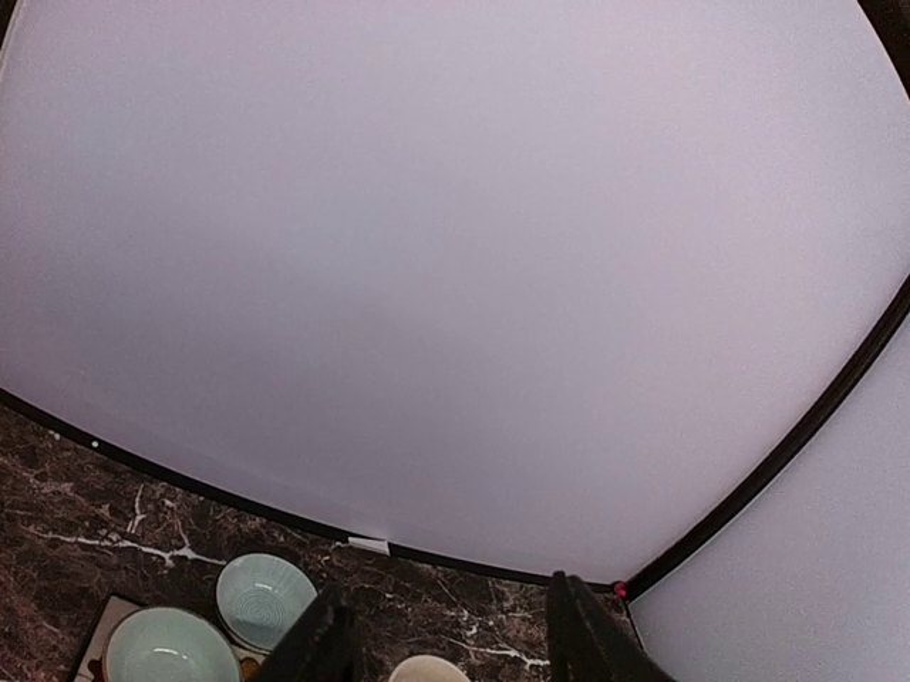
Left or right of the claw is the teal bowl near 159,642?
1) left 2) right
1)
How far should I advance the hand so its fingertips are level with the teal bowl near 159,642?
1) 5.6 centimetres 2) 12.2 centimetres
2)
